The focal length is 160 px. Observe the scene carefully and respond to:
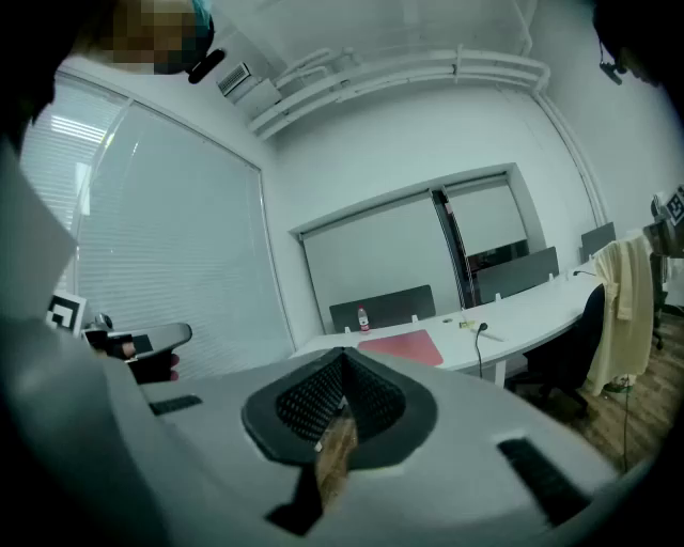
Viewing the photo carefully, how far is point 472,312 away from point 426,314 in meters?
0.330

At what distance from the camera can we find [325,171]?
1.405 metres

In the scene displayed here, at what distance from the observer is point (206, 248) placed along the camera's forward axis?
0.775 meters

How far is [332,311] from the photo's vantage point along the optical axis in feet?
4.430

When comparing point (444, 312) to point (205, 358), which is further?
point (444, 312)

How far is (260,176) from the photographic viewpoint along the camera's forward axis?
1.329 meters

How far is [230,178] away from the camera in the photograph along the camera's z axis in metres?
1.008

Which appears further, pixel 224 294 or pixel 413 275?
pixel 413 275

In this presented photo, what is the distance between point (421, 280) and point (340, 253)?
30.39 inches

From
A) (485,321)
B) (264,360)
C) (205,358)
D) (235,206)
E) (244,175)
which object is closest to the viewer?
(205,358)

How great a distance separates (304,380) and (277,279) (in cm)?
129.7

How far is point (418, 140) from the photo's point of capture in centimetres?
112.1

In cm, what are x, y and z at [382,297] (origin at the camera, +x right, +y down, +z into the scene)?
(30.5, 23.2, 120.8)

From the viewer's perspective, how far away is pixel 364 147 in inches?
50.26

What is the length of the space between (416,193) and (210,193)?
1.605m

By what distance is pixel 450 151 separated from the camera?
1.037 meters

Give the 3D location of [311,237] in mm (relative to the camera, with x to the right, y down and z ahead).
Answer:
(-319, -308, 1626)

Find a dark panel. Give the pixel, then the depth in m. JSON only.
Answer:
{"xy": [385, 305], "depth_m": 1.201}

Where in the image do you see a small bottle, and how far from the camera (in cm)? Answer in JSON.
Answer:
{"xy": [362, 315], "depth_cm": 117.0}
